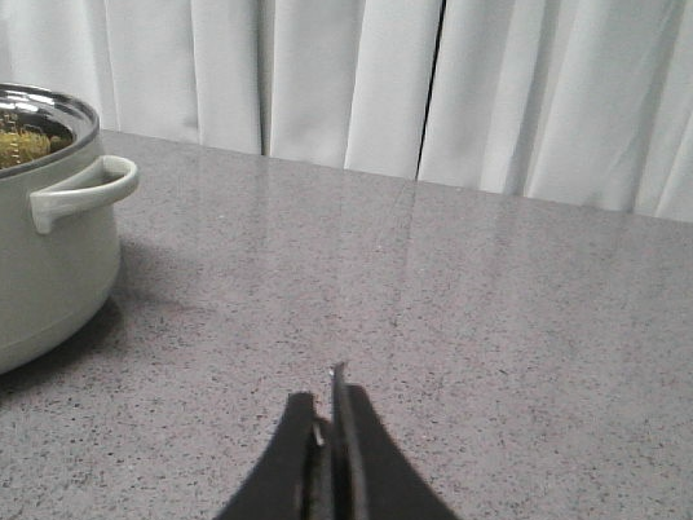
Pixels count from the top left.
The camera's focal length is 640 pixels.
Input: In terms of distance to the camera, which is greater: the spot at (475,474) or the spot at (270,170)?
Output: spot at (270,170)
Input: Range to the spot at (639,502)? Give it in m.
Output: 0.348
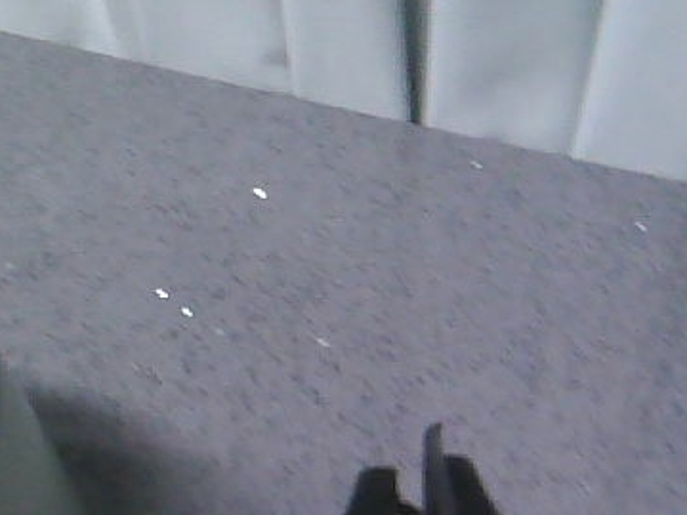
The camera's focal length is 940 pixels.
Input: In terms of distance to the camera, which is greater: the spot at (487,512) or the spot at (50,506)?
Output: spot at (50,506)
Input: Range to the spot at (624,161)? Give it in m.
Output: 0.566
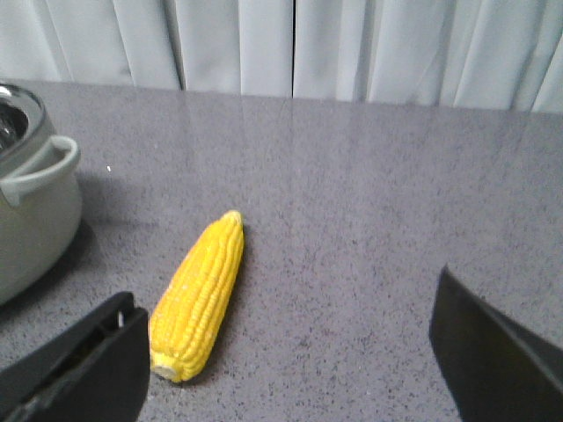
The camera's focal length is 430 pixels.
Input: In terms of distance to the camera, which is greater: the spot at (314,142) or the spot at (447,298)?
Output: spot at (314,142)
Input: Range to the spot at (379,371)? Give it in m.
Output: 0.333
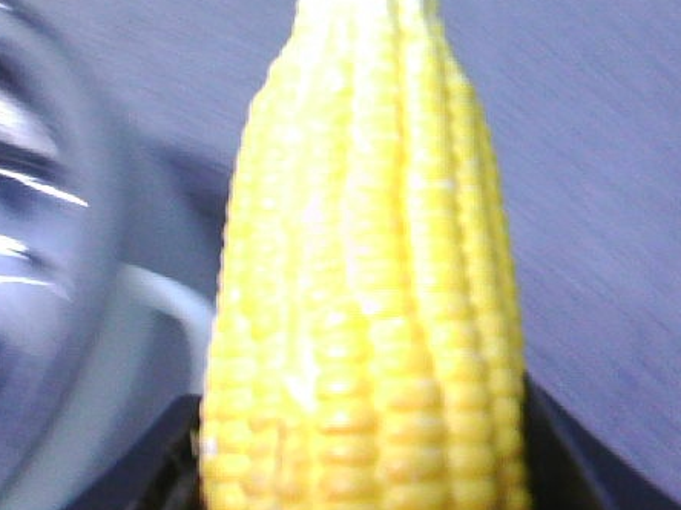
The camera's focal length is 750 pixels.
Input: In terms of distance to the camera, which is greater: the spot at (408,420) or the spot at (75,478)?
Output: spot at (75,478)
Input: Range to the spot at (338,127)? Give it in m.
Output: 0.097
